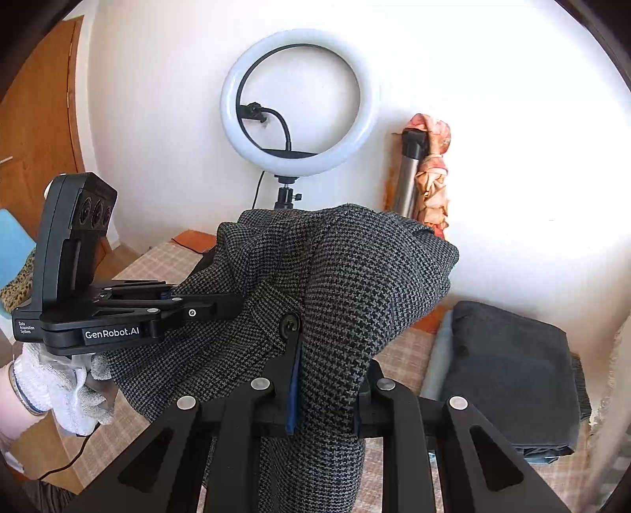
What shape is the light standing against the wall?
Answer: It is a round ring with an open center.
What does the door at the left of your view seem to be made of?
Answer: The door looks like it is made of brown wood.
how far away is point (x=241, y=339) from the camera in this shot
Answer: approx. 144 millimeters
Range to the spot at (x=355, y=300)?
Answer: approx. 90 millimeters
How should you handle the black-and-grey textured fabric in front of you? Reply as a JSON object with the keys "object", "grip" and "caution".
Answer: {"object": "black-and-grey textured fabric", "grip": "pinch a fold gently but firmly between the jaws", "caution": "lift slowly and keep the loose cloth from catching on the ring light's stand"}
